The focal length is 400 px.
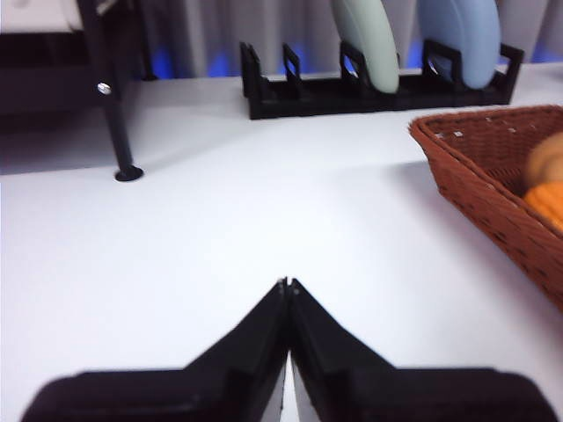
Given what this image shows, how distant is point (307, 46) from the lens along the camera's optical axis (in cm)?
75.5

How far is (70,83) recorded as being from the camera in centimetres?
34.9

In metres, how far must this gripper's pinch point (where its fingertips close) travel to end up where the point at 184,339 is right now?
0.146

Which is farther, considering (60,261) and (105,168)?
(105,168)

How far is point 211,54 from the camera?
0.727 m

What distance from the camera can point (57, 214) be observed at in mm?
363

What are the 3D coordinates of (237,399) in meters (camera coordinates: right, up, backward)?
(-0.008, -0.028, -0.060)

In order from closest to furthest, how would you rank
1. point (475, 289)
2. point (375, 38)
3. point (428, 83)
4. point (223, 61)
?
point (475, 289)
point (375, 38)
point (428, 83)
point (223, 61)

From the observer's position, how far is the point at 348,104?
1.894ft

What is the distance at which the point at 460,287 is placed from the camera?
0.959ft

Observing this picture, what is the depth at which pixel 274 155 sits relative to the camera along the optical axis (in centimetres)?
47.1

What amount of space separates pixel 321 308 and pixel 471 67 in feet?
1.861

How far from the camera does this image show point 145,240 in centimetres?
33.3

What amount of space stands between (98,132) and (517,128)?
0.490m

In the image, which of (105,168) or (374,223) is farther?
(105,168)

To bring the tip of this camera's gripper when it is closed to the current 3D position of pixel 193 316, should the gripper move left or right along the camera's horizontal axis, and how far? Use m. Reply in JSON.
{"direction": "left", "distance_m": 0.063}

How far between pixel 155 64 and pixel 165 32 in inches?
2.27

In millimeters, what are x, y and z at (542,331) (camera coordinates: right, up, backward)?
(165, -78, -260)

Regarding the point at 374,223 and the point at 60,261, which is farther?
the point at 374,223

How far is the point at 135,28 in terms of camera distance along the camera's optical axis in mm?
577

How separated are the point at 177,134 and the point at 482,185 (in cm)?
37.2

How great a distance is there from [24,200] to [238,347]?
0.383 meters

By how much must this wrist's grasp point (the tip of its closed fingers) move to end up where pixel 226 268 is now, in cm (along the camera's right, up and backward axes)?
(-4.7, -1.7, -17.4)

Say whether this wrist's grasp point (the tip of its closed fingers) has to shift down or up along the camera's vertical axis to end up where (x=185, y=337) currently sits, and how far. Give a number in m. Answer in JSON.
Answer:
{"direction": "down", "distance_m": 0.053}

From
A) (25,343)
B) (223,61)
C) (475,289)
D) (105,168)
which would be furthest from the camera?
(223,61)

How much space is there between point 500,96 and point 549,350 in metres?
0.473

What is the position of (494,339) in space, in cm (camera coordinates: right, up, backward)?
(13.1, -8.2, -25.5)
